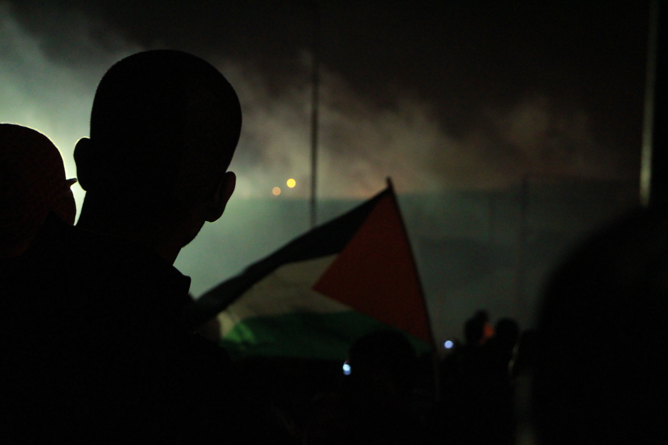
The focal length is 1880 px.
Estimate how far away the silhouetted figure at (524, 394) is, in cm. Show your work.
Endpoints: (522, 332), (523, 444)
Real size ~ 11.3 cm
Apparent size = sqrt((523 - 522)**2 + (444 - 332)**2) = 112 px
Distance from the camera = focal length * real size / apparent size = 1880 * 11.3 / 112 = 189.7 cm
